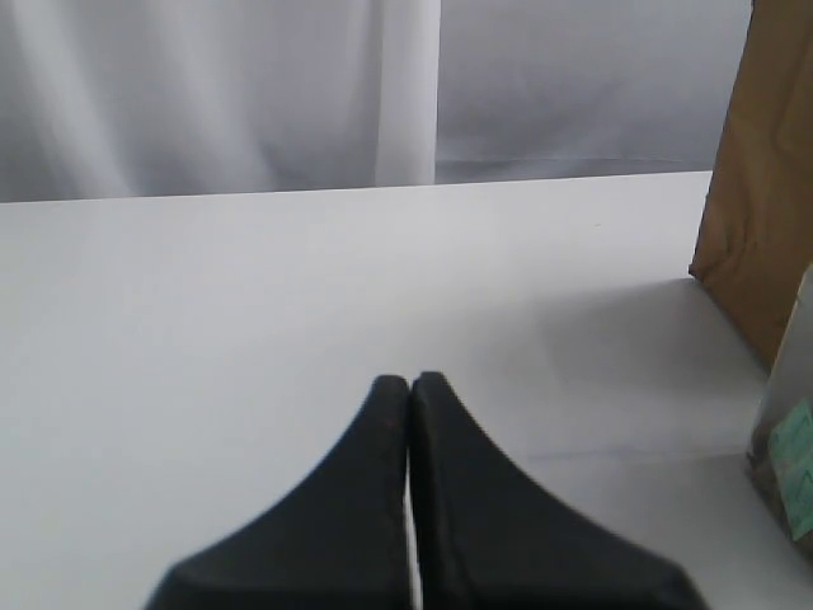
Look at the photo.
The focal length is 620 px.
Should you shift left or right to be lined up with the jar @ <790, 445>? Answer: Right, that's it.
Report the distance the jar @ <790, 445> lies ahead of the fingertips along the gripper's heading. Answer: Around 5.5 in forward.
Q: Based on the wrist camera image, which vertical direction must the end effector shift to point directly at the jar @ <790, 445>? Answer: Down, toward the jar @ <790, 445>.
